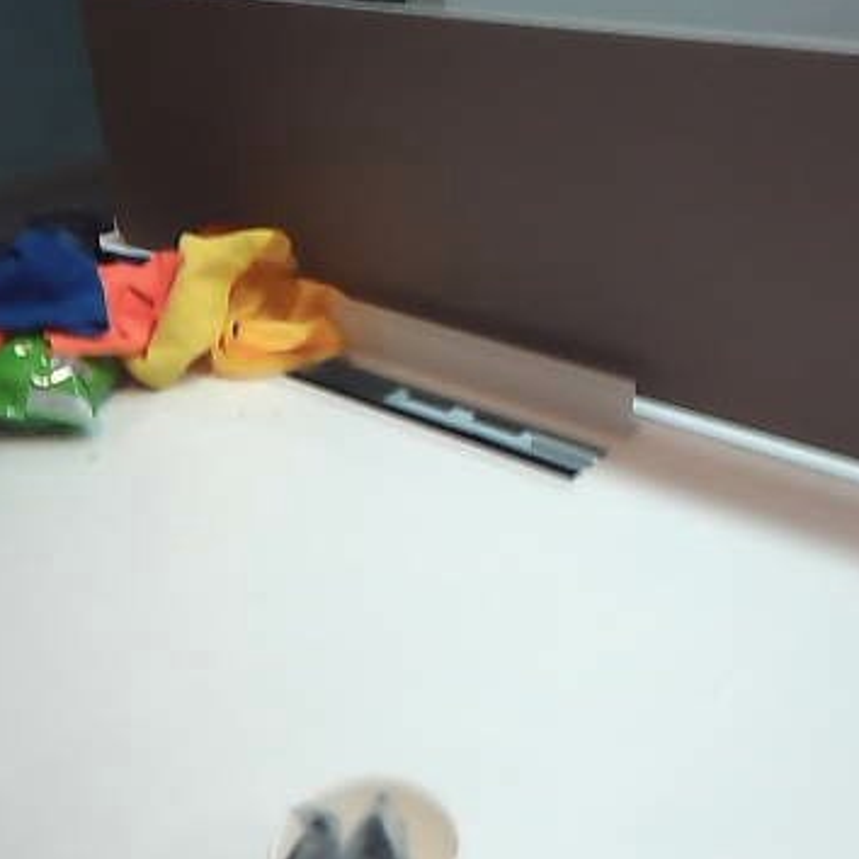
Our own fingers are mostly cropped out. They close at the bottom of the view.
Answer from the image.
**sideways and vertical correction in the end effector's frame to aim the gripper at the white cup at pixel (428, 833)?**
0.7 centimetres to the left and 30.6 centimetres down

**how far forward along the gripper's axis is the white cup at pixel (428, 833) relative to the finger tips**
around 22.8 centimetres

